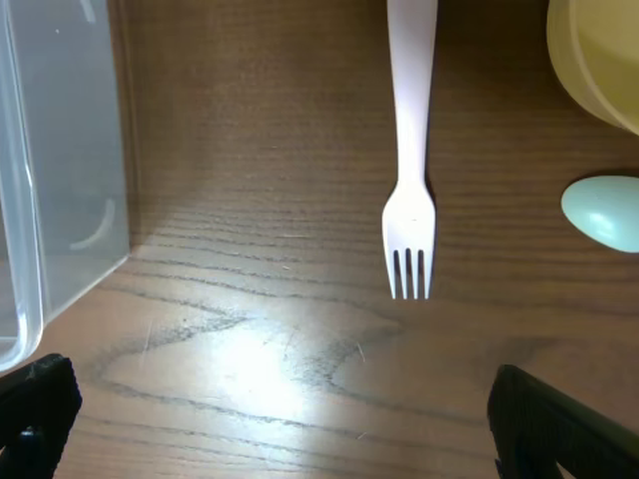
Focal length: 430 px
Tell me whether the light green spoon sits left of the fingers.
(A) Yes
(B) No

B

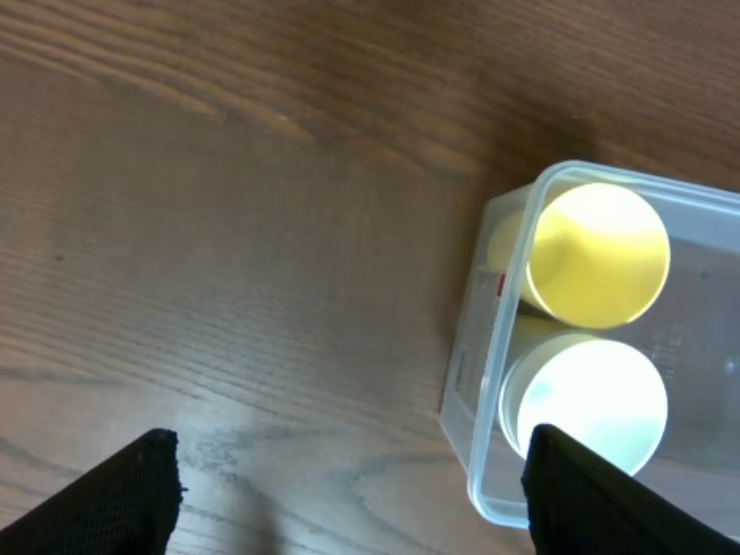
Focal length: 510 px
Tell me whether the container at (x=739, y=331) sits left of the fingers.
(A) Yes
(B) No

B

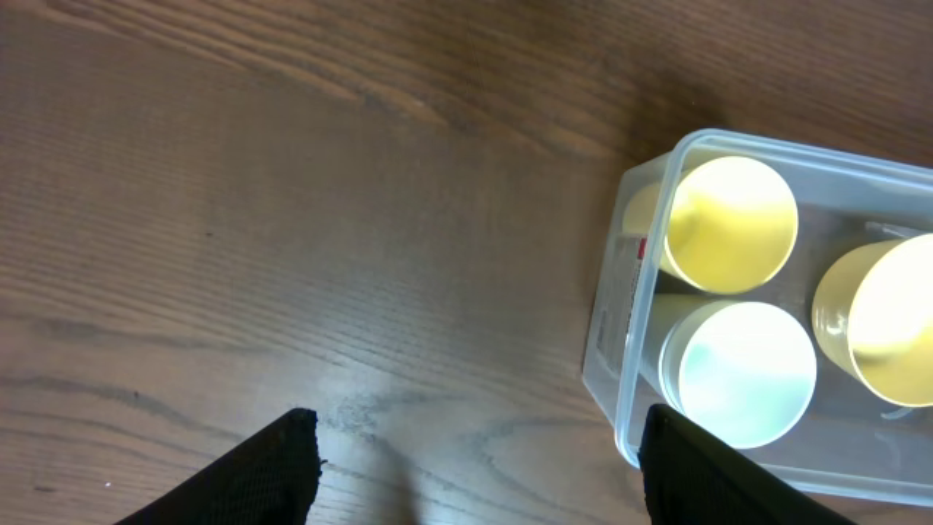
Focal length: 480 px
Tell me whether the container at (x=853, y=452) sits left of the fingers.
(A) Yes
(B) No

B

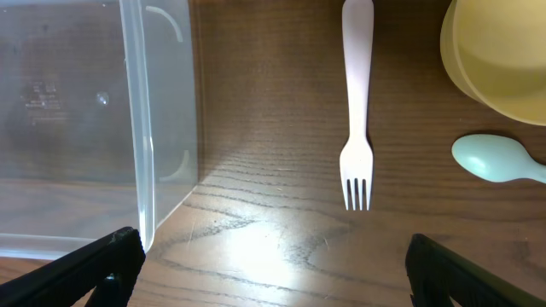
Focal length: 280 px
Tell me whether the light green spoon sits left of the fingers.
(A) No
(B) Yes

A

